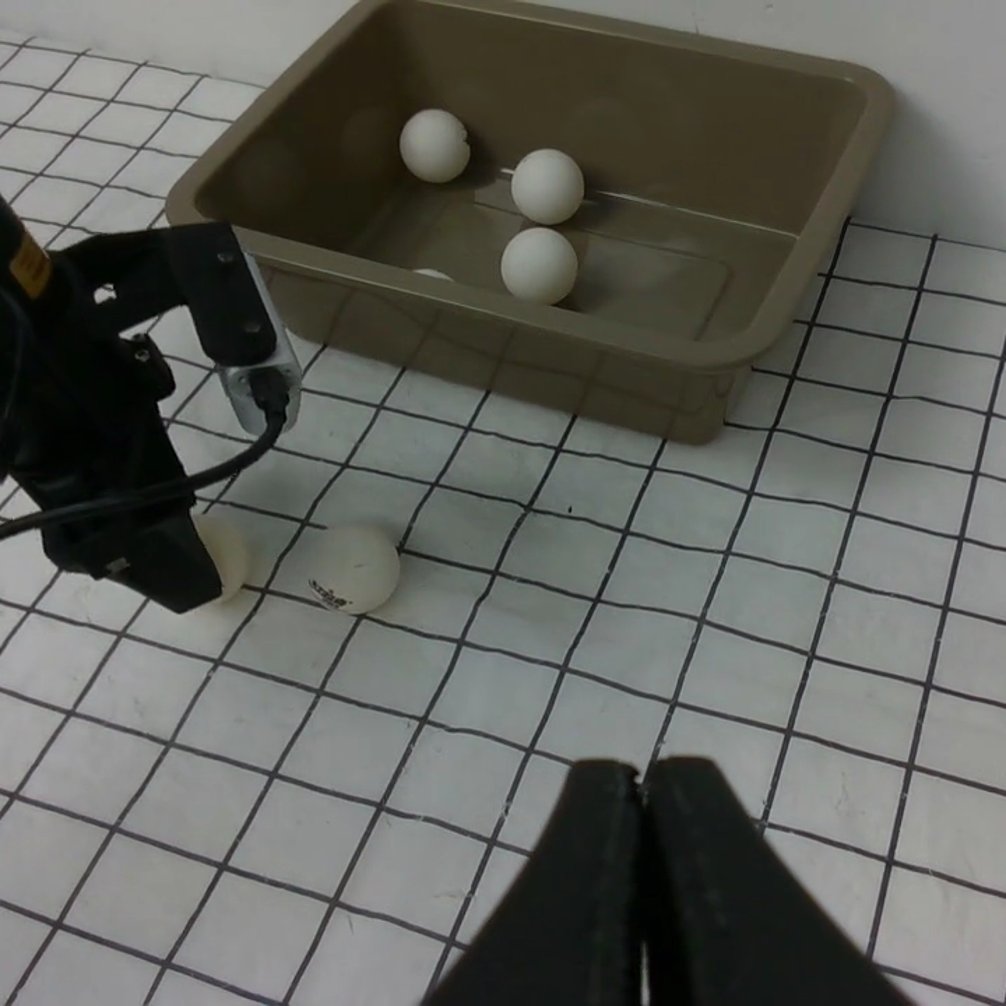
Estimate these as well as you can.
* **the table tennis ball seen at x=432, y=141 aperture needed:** 1.5 in
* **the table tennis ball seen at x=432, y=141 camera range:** 28.3 in
